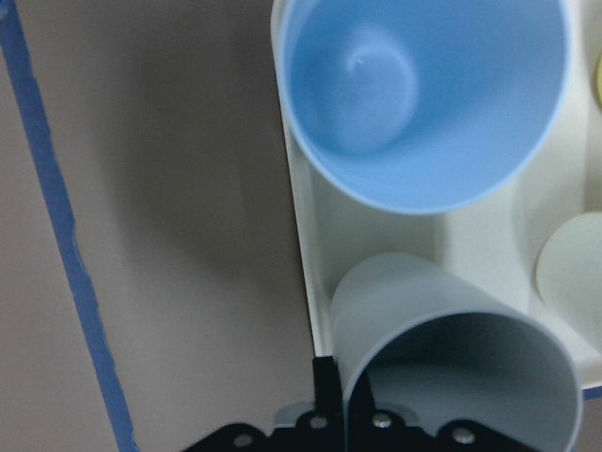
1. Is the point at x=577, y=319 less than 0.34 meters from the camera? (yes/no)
Yes
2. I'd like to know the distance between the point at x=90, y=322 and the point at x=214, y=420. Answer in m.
0.077
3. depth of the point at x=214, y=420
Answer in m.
0.218
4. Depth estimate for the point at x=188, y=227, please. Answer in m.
0.195
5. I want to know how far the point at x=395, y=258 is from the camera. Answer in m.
0.199
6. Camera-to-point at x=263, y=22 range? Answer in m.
0.179
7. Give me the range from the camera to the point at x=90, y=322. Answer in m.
0.199
